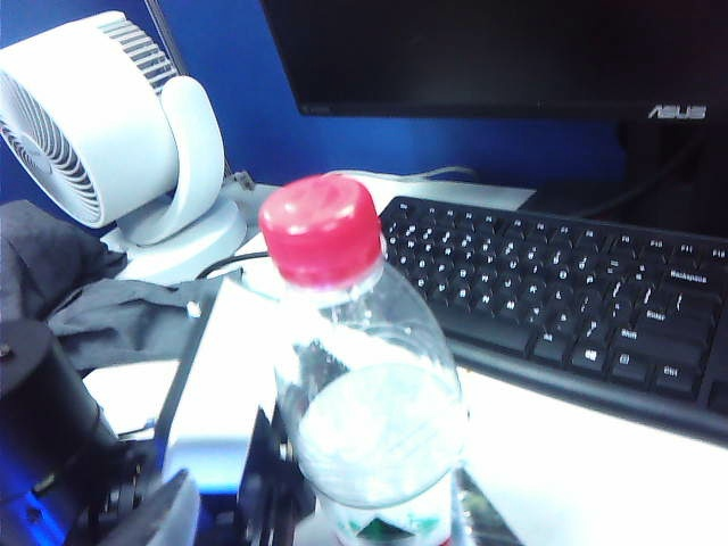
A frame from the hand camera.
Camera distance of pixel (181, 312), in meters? 0.473
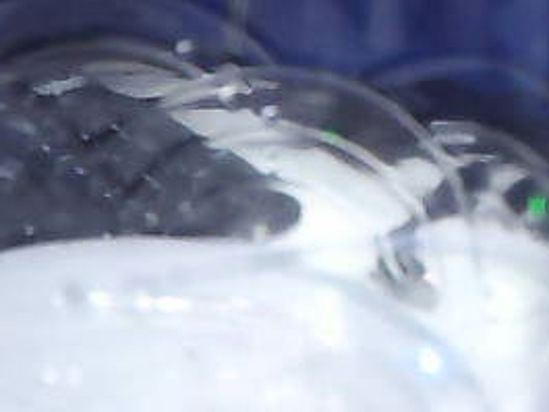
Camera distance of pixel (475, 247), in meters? 0.363
